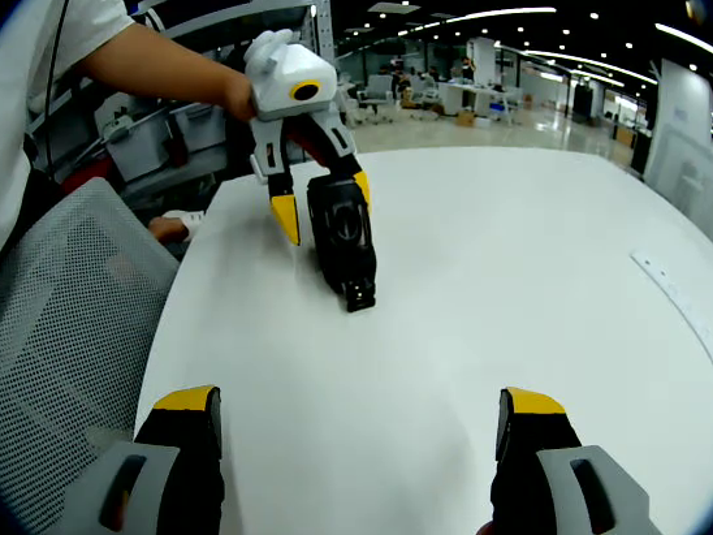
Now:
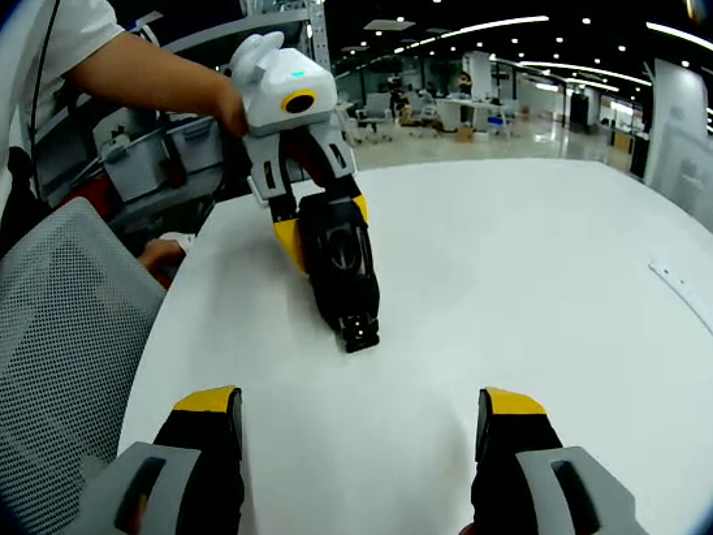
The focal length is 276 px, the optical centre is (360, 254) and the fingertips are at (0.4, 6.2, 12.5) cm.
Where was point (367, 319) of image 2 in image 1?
[365, 283]
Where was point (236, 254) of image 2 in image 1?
[243, 230]
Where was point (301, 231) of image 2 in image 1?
[310, 207]
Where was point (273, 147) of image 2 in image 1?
[276, 131]
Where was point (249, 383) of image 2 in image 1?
[253, 353]
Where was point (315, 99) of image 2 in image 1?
[320, 89]
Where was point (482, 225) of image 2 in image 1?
[474, 209]
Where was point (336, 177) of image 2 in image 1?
[339, 156]
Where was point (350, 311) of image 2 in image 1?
[351, 277]
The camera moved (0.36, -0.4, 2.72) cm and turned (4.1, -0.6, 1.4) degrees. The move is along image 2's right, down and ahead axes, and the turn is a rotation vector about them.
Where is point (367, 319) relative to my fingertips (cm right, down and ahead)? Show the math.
Match in image 1: (365, 283)
Lens distortion: too large to triangulate
Depth by eye: about 19.3 cm
Right of the camera = (x - centre x) * depth / focal length = (367 - 360) * 19.3 / 276 = 0.5 cm
Down from the camera = (y - centre y) * depth / focal length = (319 - 254) * 19.3 / 276 = 4.5 cm
Offset = (right, down, depth) - fingertips = (0.5, 4.5, 19.3) - (0.4, 6.2, 12.5) = (0.1, -1.7, 6.8) cm
Would closing now pinch that exact spot? no
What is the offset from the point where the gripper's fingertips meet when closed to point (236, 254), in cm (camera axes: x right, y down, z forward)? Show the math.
Match in image 1: (243, 230)
Lens distortion: too large to triangulate
Depth by eye: about 32.1 cm
Right of the camera: about -15.5 cm
Down from the camera: about 0.1 cm
Offset = (right, down, depth) - fingertips = (-15.5, 0.1, 32.1) - (0.4, 6.2, 12.5) = (-15.9, -6.1, 19.6) cm
Would closing now pinch that exact spot? no
